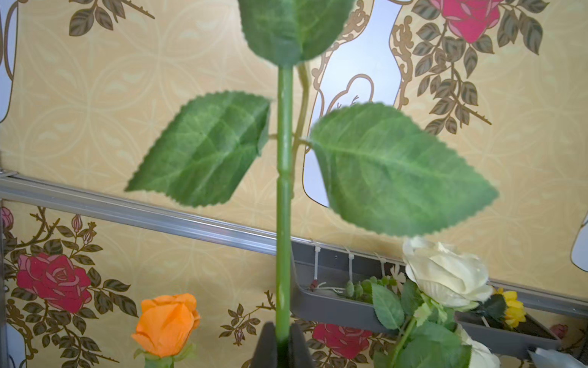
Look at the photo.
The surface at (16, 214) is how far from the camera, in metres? about 0.385 metres
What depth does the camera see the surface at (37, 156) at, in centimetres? about 36.9 centimetres
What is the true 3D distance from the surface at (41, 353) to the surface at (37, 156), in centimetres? about 36.8 centimetres
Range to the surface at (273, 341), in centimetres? about 8.0 centimetres
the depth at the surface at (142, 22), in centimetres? about 34.8 centimetres
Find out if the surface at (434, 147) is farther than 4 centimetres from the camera yes
